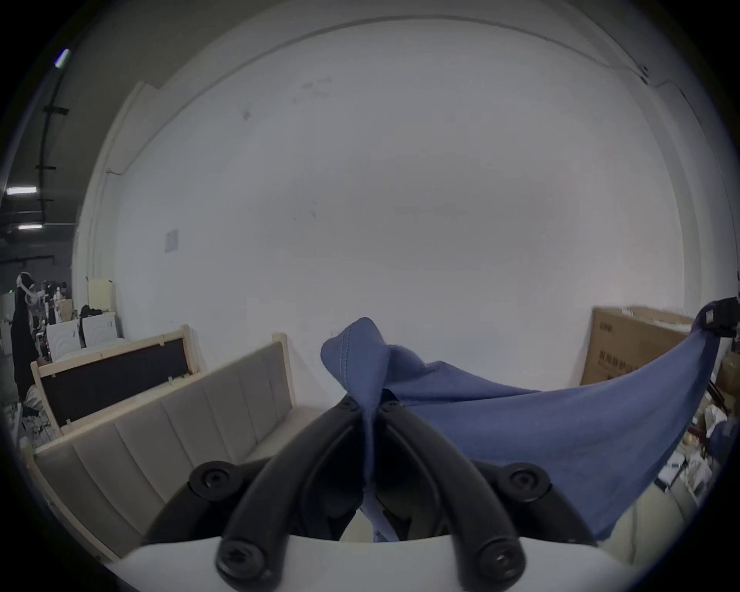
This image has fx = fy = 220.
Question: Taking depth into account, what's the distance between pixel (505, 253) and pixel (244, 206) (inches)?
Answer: 52 in

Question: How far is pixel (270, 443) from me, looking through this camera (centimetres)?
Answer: 69 cm

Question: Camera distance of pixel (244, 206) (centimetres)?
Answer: 102 cm

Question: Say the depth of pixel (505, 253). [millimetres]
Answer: 782 mm

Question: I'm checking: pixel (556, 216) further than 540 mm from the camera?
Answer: yes

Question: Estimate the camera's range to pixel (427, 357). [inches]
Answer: 35 in

